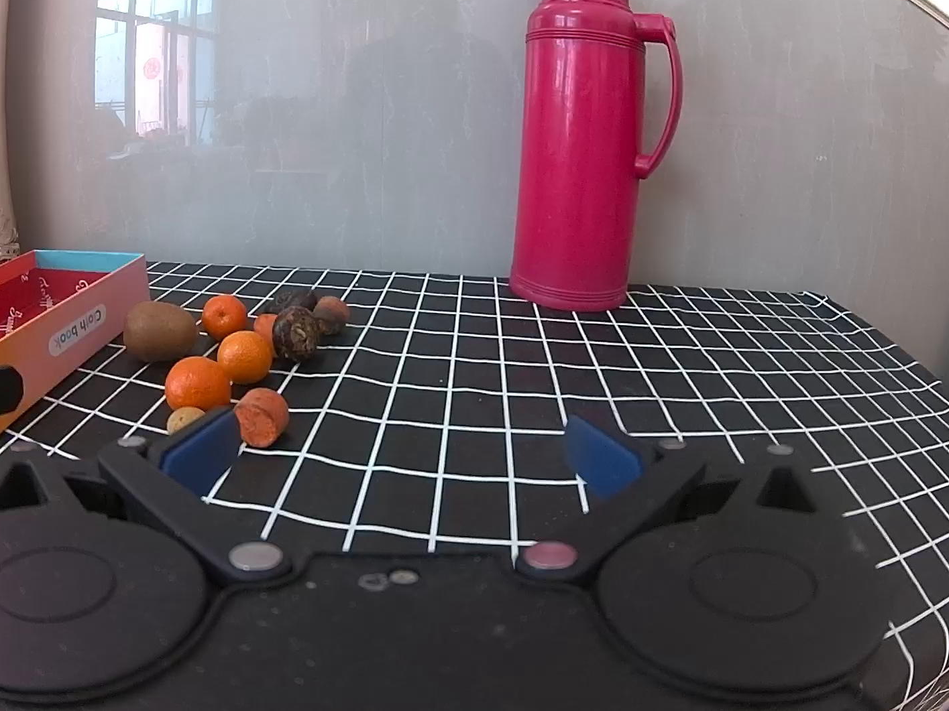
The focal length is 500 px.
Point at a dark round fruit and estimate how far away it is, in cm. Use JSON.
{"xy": [296, 331], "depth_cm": 35.6}
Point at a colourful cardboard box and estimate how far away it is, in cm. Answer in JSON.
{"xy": [35, 291], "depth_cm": 44.1}
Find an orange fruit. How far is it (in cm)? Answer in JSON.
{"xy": [195, 382], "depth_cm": 27.5}
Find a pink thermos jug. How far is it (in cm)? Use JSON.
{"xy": [583, 161], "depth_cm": 44.4}
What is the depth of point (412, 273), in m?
0.580
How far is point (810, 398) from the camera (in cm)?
30.4
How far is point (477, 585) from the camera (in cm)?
5.1
